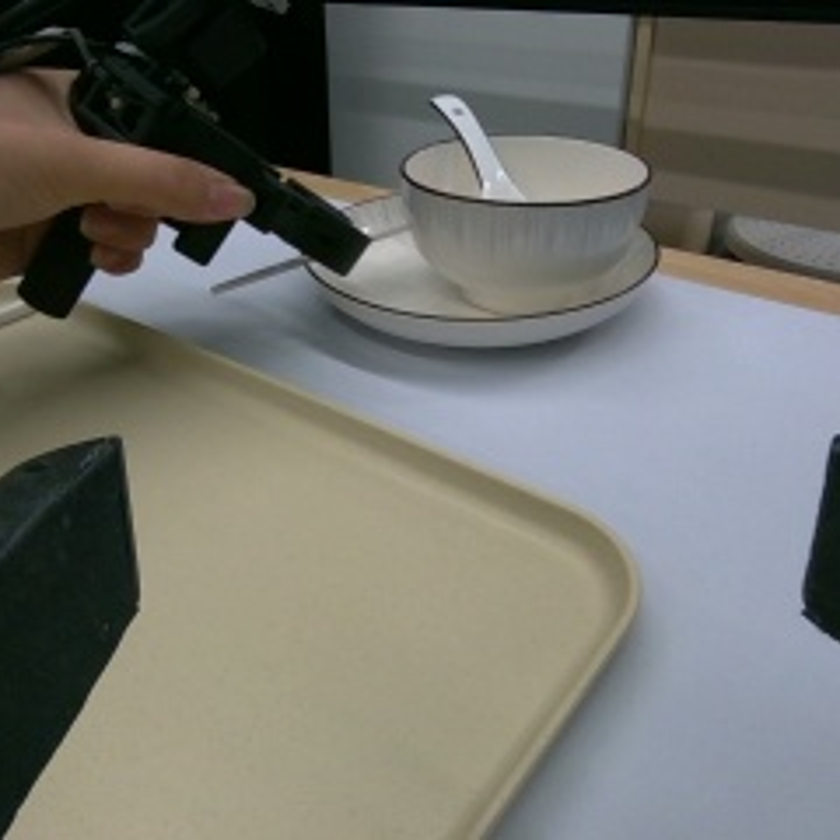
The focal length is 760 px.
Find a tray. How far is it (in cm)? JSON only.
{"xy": [386, 610], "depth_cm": 22.0}
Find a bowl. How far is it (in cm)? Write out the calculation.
Pixel: (526, 253)
Opposite edges: (411, 225), (638, 225)
Apparent size = 638 − 411 = 227 px
Real size ≈ 10.0 cm
Distance from the camera = focal length × real size / apparent size = 760 × 10.0 / 227 = 33.5 cm
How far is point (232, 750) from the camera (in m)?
0.184
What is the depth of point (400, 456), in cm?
27.2
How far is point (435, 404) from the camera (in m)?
0.316
